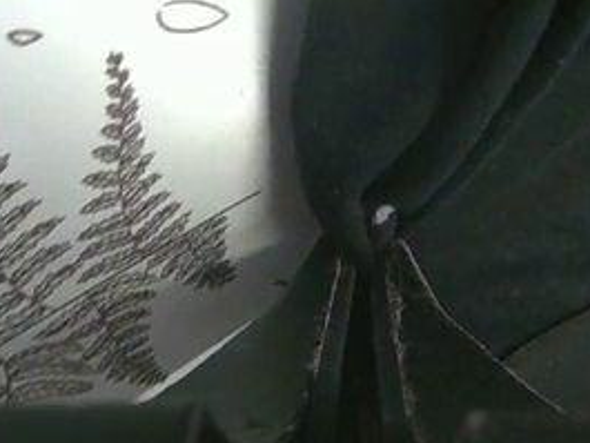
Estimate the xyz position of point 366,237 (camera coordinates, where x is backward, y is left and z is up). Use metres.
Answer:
(-0.134, -0.011, -0.002)

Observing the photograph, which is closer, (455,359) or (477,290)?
(455,359)

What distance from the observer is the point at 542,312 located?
0.194 m

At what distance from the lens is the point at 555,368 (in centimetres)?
20.9

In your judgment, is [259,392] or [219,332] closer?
[259,392]

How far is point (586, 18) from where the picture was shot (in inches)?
5.33

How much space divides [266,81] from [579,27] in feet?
0.182

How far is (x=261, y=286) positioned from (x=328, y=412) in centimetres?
6.8

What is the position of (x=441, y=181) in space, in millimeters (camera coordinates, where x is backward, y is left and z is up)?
(-139, -24, 7)

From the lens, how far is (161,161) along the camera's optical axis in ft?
0.365

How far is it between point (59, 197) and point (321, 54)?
0.123 feet

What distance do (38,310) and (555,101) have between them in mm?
95

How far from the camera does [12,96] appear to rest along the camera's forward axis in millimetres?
92

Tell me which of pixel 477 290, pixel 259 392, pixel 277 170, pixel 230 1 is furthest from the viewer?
pixel 477 290

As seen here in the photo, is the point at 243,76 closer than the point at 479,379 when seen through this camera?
No

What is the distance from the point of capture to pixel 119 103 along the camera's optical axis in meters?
0.101

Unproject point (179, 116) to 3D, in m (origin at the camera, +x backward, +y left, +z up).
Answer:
(-0.109, 0.014, 0.013)

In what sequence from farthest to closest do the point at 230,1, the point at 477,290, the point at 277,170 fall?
the point at 477,290 → the point at 277,170 → the point at 230,1

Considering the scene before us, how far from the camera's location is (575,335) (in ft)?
0.687

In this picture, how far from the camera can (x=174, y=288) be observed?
129 mm

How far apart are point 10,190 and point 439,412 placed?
5.3 centimetres

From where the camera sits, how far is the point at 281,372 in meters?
0.088
